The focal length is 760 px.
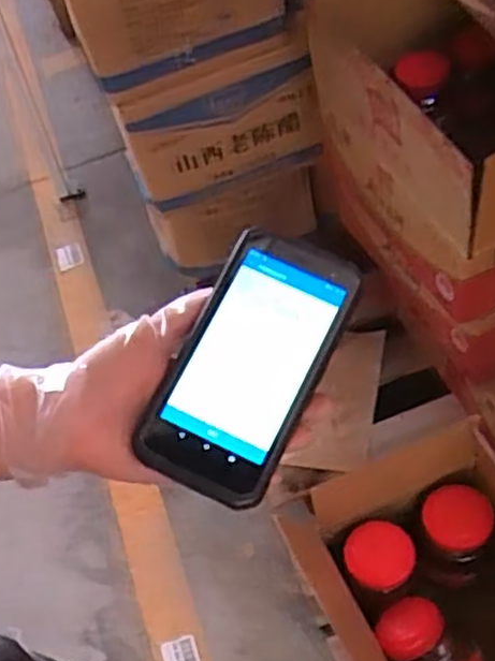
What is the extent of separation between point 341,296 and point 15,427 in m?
0.202

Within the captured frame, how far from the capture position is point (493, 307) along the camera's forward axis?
966mm

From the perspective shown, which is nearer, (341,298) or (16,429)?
(16,429)

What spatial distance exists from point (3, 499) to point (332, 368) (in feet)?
2.134

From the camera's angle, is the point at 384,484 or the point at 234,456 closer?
the point at 234,456

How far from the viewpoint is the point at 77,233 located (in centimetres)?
178.7

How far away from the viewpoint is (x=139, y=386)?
42.6 centimetres

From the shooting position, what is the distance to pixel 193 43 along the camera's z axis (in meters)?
1.143

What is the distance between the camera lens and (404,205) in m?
0.974

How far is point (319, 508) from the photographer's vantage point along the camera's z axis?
870mm

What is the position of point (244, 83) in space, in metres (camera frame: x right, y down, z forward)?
(-0.006, -0.358, 1.190)

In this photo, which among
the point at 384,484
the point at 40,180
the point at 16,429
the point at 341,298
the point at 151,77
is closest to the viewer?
the point at 16,429

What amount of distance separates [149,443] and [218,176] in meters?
0.937

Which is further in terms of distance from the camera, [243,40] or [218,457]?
[243,40]

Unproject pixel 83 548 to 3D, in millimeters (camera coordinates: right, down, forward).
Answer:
(-298, 396, 1335)

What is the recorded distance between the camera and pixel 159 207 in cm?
134.0

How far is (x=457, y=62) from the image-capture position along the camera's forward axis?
1.145 meters

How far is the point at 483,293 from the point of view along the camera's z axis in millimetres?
941

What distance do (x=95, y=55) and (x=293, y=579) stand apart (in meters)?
0.855

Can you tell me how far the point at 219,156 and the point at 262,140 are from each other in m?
0.073

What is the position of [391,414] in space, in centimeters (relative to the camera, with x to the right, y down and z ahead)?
(24.6, 14.7, 131.2)

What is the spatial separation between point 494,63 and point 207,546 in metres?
0.866

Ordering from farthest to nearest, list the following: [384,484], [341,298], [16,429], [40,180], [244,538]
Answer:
[40,180] > [244,538] > [384,484] > [341,298] > [16,429]
